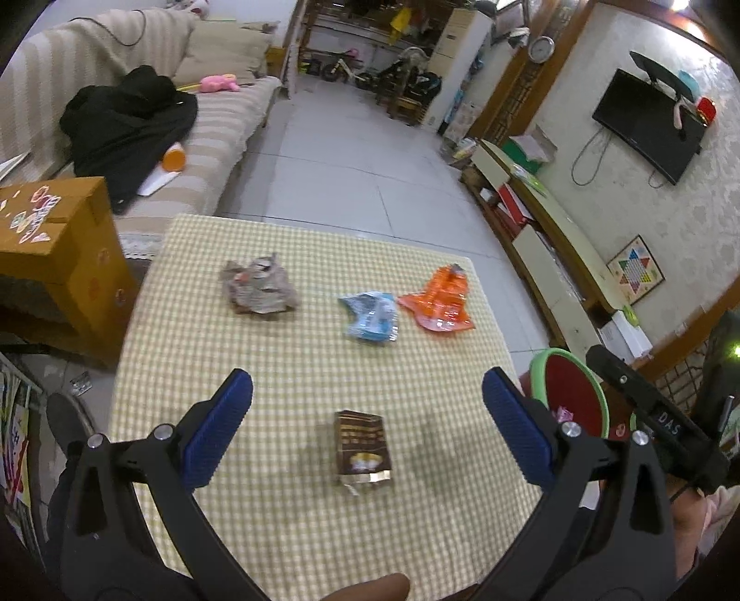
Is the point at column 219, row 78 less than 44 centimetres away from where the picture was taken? No
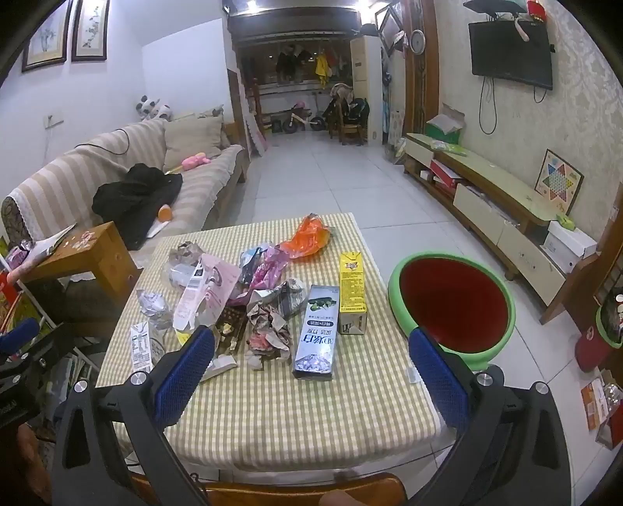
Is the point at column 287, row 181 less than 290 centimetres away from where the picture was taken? Yes
